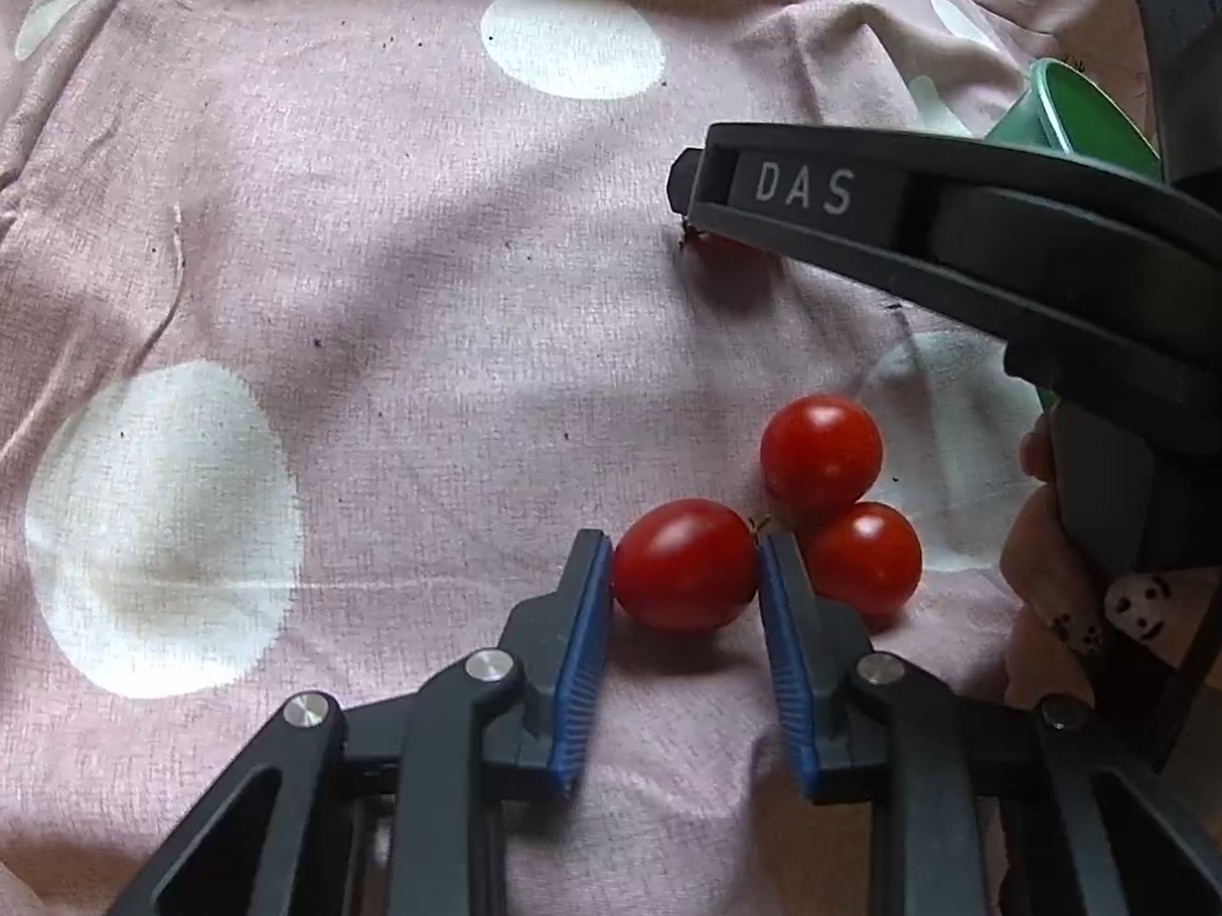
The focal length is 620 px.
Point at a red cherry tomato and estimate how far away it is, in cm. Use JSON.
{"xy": [684, 564], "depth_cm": 10.8}
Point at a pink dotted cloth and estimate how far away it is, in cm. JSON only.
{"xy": [340, 242], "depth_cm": 12.4}
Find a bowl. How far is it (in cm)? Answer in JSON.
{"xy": [1085, 116], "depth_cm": 23.1}
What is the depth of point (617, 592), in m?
0.112
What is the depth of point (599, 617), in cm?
10.1
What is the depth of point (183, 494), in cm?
9.0
